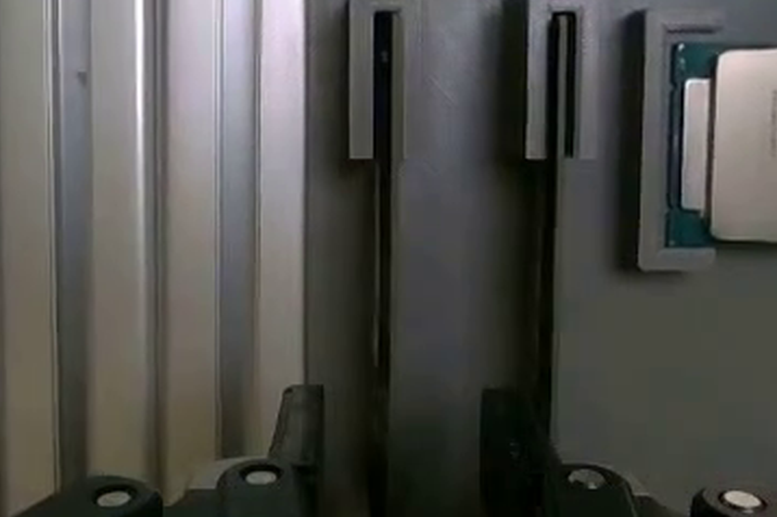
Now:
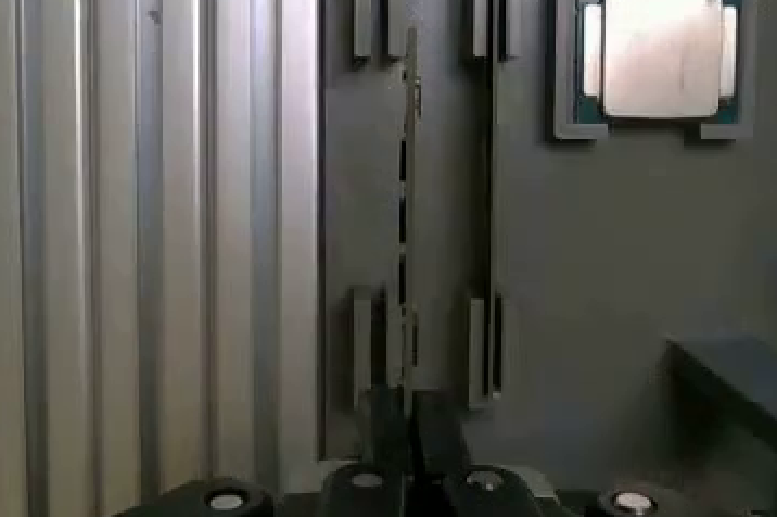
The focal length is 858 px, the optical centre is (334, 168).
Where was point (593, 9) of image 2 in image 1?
[698, 85]
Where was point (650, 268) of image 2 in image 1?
[762, 438]
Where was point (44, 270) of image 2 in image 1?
out of view
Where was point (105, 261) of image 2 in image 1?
[14, 409]
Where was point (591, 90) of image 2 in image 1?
[692, 201]
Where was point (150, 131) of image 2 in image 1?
[76, 234]
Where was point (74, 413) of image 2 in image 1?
out of view
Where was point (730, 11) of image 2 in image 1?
out of view
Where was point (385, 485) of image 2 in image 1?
on the gripper
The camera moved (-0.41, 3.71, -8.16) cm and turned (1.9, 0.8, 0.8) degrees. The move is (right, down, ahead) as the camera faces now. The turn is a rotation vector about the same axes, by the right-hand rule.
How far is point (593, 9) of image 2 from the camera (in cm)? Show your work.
Same point in image 1: (698, 85)
Lens distortion: small
With the camera's turn undone = (698, 85) rotated by (-1.9, -0.8, -0.8) degrees = (682, 109)
Shift in y = 109 - 9 = 100 px
Pixels from centre = 109 - 168 = -59 px
Depth = (focal length * move down - pixels from centre * move ahead) / shift = (858 * 3.71 - (-59) * (-8.16)) / 100 = (3183.18 - 481.44) / 100 = 2701.74 / 100 = 27.0 cm
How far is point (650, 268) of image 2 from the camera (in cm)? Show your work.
Same point in image 1: (762, 438)
Lens distortion: small
With the camera's turn undone = (762, 438) rotated by (-1.9, -0.8, -0.8) degrees = (756, 462)
Shift in y = 462 - 268 = 194 px
Pixels from centre = 462 - 168 = 294 px
Depth = (focal length * move down - pixels from centre * move ahead) / shift = (858 * 3.71 - 294 * (-8.16)) / 194 = (3183.18 - (-2399.04)) / 194 = 5582.22 / 194 = 28.8 cm
